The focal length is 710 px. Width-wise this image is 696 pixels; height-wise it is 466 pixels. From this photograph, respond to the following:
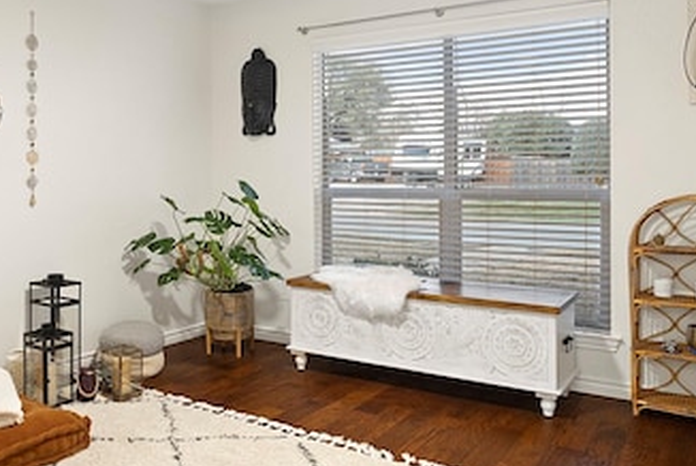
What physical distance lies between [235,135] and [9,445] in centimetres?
310

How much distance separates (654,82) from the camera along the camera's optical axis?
158 inches

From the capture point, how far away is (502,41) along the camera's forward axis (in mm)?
4429

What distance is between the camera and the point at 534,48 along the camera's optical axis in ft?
14.3

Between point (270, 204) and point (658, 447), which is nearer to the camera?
point (658, 447)

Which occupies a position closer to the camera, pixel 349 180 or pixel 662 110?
pixel 662 110

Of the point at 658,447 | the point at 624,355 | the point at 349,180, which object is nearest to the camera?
the point at 658,447

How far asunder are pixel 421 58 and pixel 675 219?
172 cm

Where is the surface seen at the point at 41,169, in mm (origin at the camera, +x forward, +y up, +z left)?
(3980, 371, 1824)

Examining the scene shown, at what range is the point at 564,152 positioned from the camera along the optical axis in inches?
170

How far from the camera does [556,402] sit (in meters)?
3.92

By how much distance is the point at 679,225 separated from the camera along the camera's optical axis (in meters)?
4.00

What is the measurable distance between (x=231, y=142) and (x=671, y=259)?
2971 millimetres

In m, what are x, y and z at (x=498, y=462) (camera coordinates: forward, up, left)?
(3.25, -0.97, -0.61)

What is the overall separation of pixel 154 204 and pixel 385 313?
182cm

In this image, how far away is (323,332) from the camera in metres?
4.46

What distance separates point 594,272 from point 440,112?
1.30m

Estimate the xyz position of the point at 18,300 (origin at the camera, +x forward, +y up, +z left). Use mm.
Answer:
(3875, -395, 1902)

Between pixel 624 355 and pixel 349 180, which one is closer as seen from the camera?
pixel 624 355

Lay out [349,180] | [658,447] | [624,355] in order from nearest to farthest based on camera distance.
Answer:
[658,447] → [624,355] → [349,180]

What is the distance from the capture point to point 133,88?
463 cm

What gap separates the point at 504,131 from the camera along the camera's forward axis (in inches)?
177

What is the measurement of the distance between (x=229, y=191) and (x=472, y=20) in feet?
7.08
